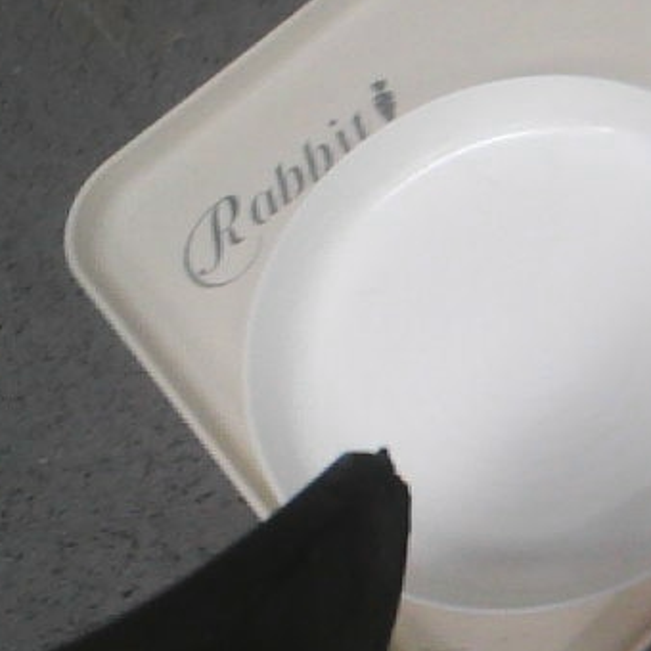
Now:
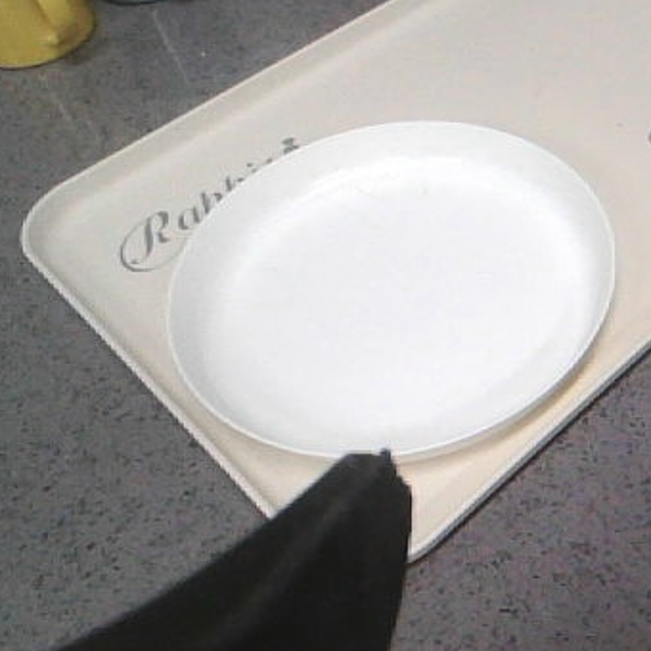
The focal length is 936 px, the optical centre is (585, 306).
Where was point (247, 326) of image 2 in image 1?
[342, 378]
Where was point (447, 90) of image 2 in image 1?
[574, 1]
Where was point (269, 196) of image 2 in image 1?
[355, 189]
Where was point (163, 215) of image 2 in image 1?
[232, 202]
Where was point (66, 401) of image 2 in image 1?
[141, 469]
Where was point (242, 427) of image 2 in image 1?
hidden
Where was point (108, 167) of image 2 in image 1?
[157, 132]
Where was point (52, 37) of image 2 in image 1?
out of view
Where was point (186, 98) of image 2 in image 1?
[244, 11]
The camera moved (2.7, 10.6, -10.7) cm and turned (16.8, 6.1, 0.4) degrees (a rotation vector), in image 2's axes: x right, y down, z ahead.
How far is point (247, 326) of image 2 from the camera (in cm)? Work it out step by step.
Same point in image 1: (342, 378)
Lens distortion: small
Without the rotation = (342, 378) rotated by (-16.8, -6.1, -0.4) degrees = (211, 680)
Disparity in y = 680 - 326 = 354 px
Pixels from centre = 680 - 306 = 374 px
Depth = (focal length × move down - pixels from centre × move ahead) / disparity = (936 × 10.6 - 374 × (-10.7)) / 354 = (9921.6 - (-4001.8)) / 354 = 13923.4 / 354 = 39.3 cm
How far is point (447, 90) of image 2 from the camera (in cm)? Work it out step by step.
Same point in image 1: (574, 1)
Lens distortion: small
Without the rotation = (574, 1) rotated by (-16.8, -6.1, -0.4) degrees = (475, 285)
Disparity in y = 285 - 90 = 195 px
Pixels from centre = 285 - 306 = -21 px
Depth = (focal length × move down - pixels from centre × move ahead) / disparity = (936 × 10.6 - (-21) × (-10.7)) / 195 = (9921.6 - 224.7) / 195 = 9696.9 / 195 = 49.7 cm
